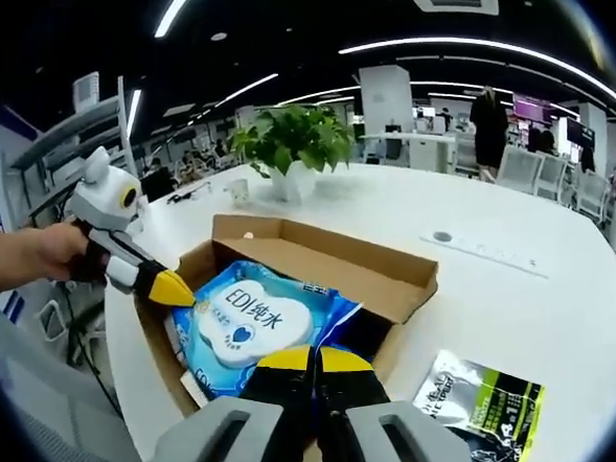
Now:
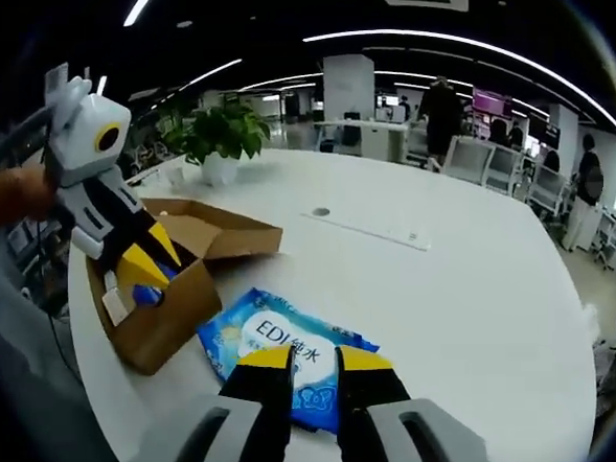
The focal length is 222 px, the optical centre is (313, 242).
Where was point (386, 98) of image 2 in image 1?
[423, 109]
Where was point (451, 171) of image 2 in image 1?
[504, 184]
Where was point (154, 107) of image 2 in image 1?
[190, 123]
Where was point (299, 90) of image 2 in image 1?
[335, 104]
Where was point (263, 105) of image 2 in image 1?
hidden
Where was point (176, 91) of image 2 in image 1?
[212, 107]
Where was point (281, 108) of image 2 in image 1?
hidden
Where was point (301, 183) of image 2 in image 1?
[397, 201]
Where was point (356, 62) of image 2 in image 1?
[391, 73]
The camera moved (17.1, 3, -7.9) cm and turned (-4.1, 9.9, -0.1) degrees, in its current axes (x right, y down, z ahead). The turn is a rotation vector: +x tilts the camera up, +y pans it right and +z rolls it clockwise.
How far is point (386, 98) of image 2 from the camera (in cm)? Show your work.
In image 1: (423, 109)
Lens distortion: too large to triangulate
Estimated depth ≈ 487.1 cm
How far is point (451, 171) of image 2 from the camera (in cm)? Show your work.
In image 1: (504, 184)
Lens distortion: too large to triangulate
Estimated depth ≈ 163.3 cm
